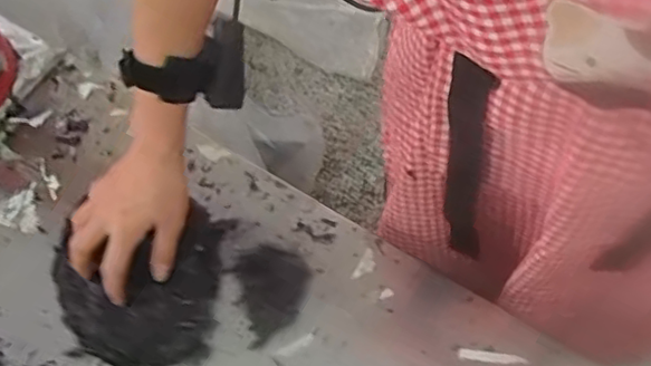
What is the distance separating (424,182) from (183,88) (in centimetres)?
20.7

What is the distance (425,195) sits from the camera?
0.581 meters

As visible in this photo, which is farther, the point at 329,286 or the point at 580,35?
the point at 329,286

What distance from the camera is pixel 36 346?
0.600m

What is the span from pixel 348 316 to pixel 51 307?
0.903 feet

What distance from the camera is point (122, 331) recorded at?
22.33 inches

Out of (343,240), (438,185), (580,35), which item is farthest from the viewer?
(343,240)

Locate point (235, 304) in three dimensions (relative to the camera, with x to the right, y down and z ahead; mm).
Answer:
(-80, 110, 595)

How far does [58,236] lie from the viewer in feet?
2.119

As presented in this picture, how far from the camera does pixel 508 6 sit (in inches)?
11.83

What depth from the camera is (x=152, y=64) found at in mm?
491

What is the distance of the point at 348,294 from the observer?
0.598 metres

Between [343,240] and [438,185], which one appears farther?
[343,240]

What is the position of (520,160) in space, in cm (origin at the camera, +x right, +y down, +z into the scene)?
(13.9, -1.5, 47.8)

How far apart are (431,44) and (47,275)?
414 mm

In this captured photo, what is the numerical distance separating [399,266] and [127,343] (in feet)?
0.812

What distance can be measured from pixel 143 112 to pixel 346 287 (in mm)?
229

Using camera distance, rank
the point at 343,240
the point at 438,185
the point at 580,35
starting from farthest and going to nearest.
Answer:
the point at 343,240 > the point at 438,185 > the point at 580,35

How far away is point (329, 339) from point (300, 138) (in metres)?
0.703

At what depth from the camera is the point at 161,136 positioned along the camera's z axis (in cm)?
52.3

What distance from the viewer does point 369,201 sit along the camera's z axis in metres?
1.354

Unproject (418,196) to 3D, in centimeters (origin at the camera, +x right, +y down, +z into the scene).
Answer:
(8.1, 1.4, 58.5)
